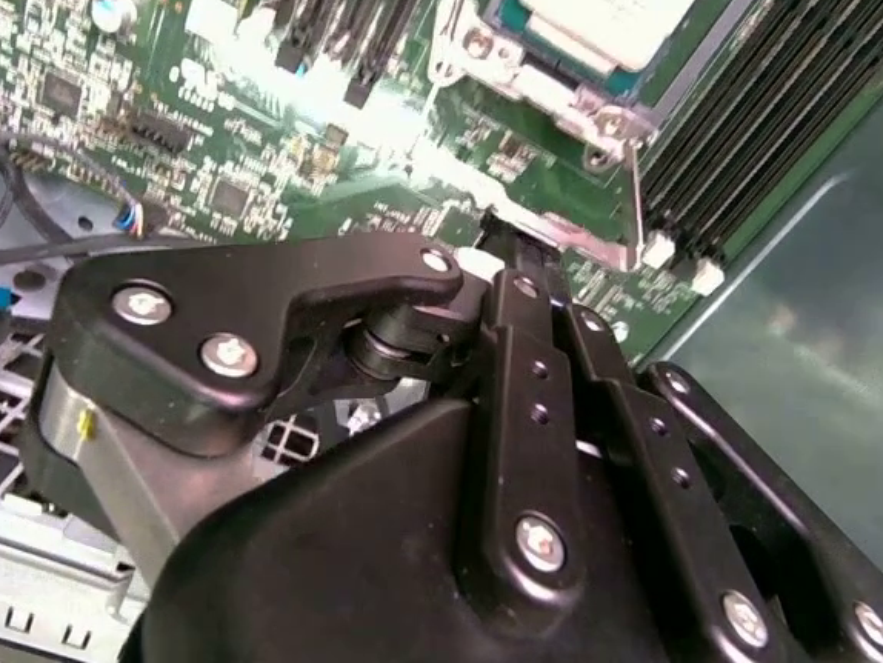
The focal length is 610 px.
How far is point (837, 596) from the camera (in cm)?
8.3
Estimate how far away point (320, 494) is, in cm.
6.6
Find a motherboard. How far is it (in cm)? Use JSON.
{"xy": [625, 89], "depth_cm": 18.0}
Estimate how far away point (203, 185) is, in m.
0.208
